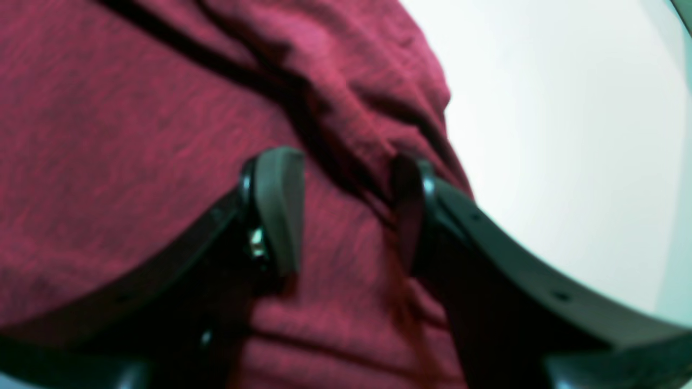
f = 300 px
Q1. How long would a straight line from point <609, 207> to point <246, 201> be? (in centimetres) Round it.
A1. 24

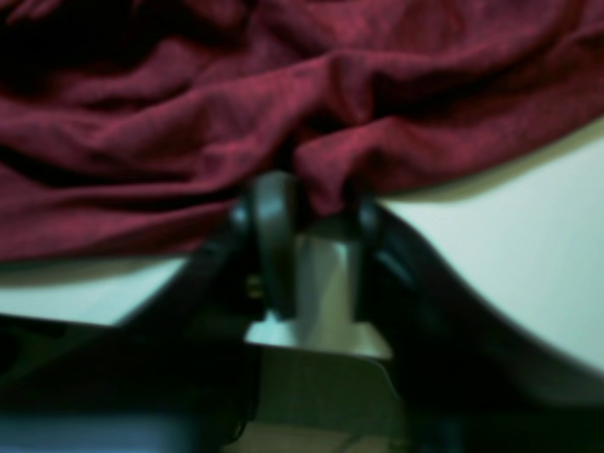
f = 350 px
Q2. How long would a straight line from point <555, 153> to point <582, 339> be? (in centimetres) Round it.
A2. 6

